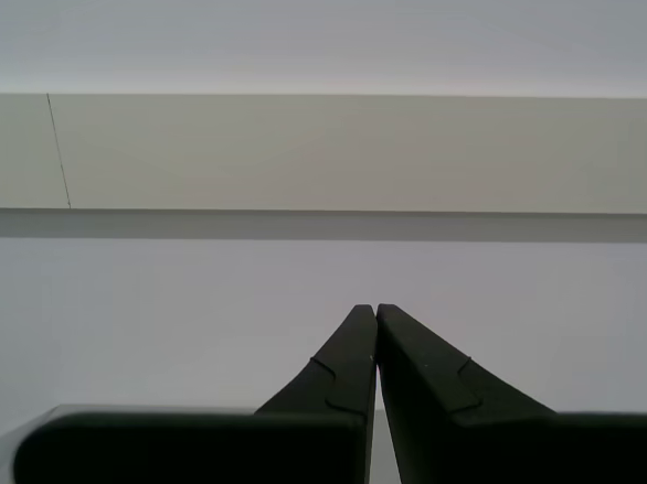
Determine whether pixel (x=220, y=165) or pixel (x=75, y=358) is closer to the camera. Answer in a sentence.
It's pixel (x=220, y=165).
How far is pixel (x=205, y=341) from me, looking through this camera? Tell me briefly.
Estimated at 55.3 cm.
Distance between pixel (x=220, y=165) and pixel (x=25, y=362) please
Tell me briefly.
37.7 cm or so.
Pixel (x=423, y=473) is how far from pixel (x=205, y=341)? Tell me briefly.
52.1 cm or so.
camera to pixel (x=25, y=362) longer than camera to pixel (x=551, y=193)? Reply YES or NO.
YES
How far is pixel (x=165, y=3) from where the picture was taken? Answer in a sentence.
The depth is 42.9 cm.
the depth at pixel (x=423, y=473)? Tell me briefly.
Roughly 6.7 cm.
